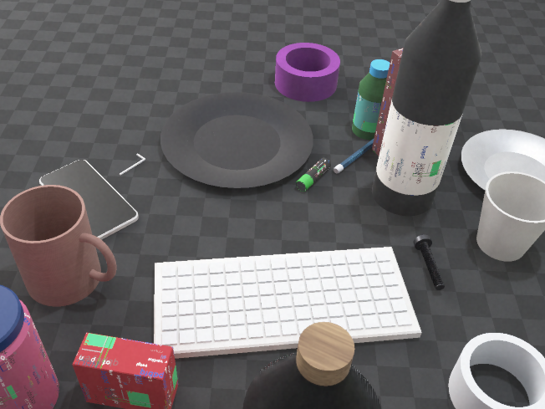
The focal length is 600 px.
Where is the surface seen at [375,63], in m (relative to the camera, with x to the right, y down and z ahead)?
(0.151, -0.207, 0.883)

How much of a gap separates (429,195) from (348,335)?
1.719 ft

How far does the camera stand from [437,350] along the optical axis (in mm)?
678

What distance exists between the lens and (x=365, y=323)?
67.9 centimetres

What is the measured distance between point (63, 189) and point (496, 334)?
504 mm

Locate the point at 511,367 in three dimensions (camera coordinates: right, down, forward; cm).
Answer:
(26.2, 17.9, 65.7)

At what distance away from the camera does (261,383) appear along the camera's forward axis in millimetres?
366

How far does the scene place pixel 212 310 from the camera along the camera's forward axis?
682 millimetres

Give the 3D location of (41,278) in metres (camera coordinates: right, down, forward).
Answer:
(-0.256, 0.082, 0.659)

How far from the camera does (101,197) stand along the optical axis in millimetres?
816

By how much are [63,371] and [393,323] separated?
36.7cm

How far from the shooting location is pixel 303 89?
0.994 m

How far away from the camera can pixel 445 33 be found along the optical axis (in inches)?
25.81

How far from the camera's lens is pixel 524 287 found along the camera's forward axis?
0.749m

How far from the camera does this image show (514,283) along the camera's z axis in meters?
0.753
